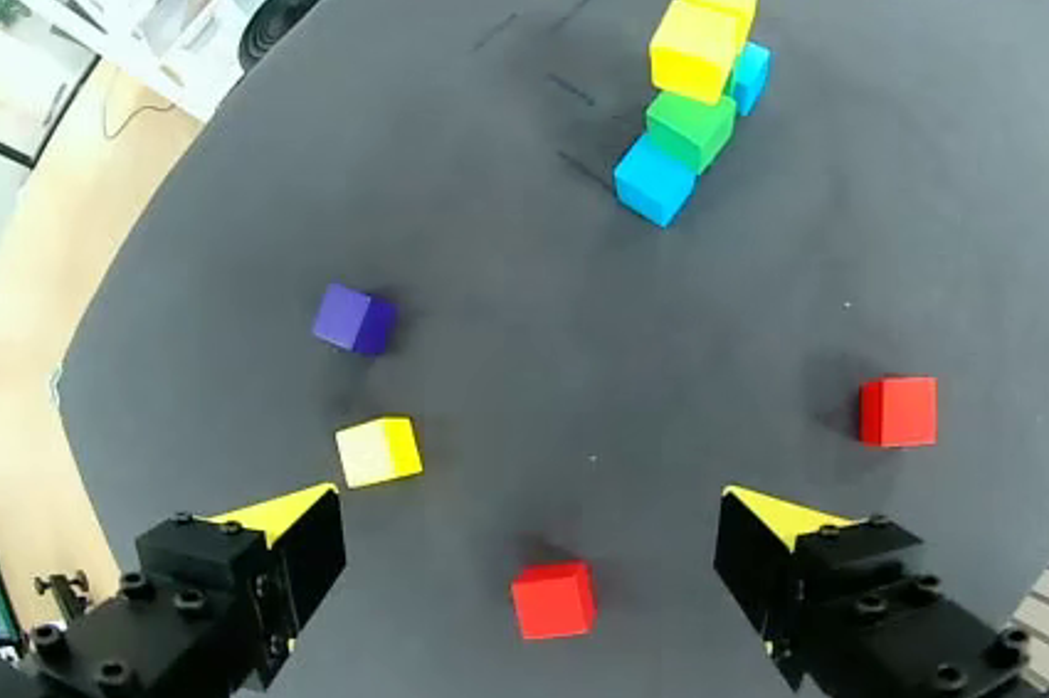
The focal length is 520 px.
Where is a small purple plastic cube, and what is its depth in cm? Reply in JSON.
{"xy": [351, 321], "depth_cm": 26.3}
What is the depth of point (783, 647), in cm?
6.8
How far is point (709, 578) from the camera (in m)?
0.217
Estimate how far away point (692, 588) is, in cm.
21.8
